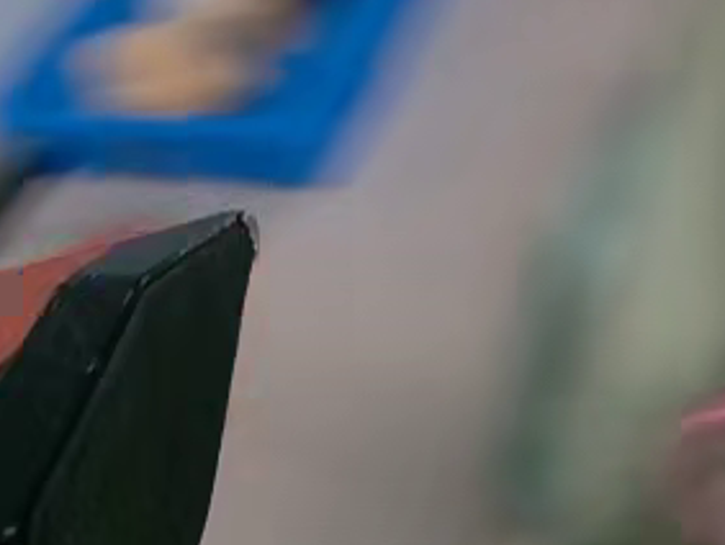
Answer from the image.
depth of the spot at (x=708, y=320) = 13 inches.
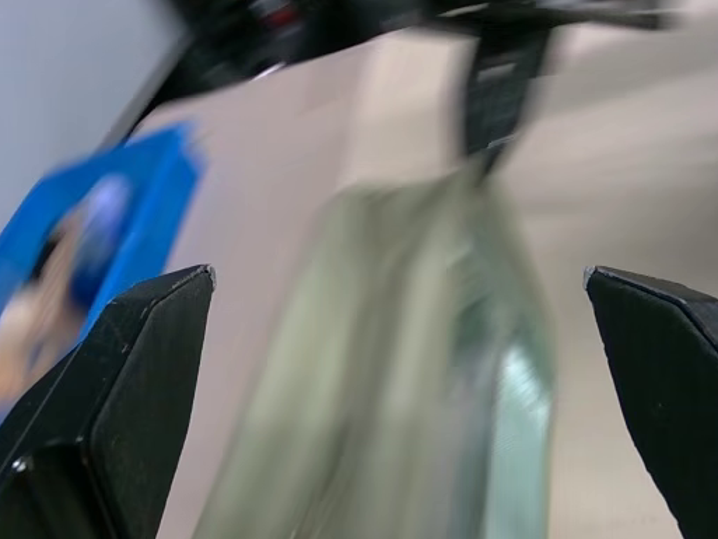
depth of the spot at (x=703, y=398) = 3 inches.
